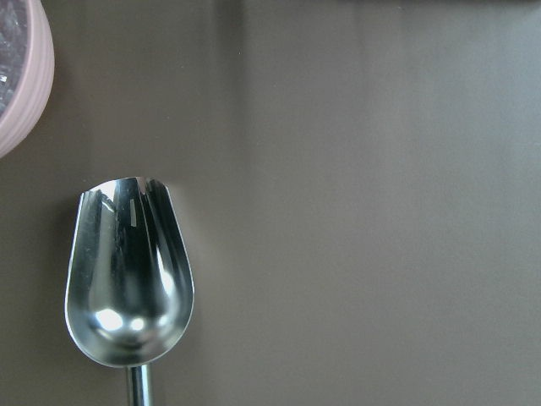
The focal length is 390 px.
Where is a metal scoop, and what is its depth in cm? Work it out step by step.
Position in the image: (128, 308)
Opposite edges: (120, 366), (144, 178)
Size in pixels = sqrt((144 - 120)**2 + (366 - 178)**2) = 190 px
Physical size ~ 14.5 cm
Distance from the camera = focal length * physical size / size in pixels = 390 * 14.5 / 190 = 29.8 cm
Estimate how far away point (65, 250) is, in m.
0.33
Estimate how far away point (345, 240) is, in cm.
34.0
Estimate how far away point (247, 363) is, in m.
0.34
